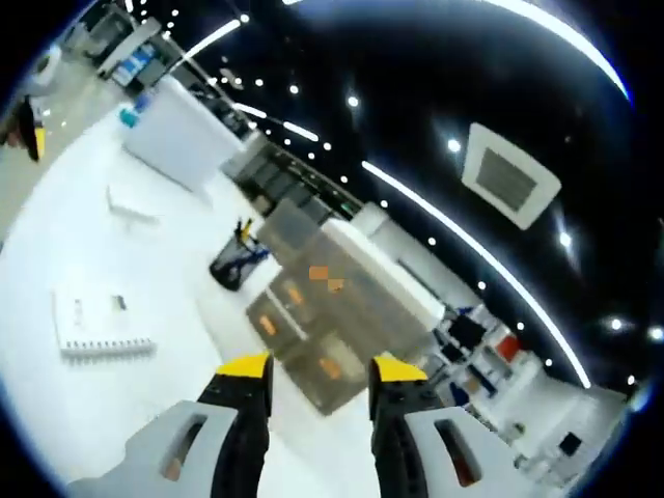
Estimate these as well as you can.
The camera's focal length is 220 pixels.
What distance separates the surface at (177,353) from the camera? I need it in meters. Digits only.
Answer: 0.186
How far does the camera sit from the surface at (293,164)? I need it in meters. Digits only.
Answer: 5.708
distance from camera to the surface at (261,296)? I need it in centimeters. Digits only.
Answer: 35.3
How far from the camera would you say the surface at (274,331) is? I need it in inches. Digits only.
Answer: 12.8
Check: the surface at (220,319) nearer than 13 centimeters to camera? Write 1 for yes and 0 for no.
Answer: 0
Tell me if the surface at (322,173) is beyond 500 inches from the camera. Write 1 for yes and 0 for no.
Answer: 0
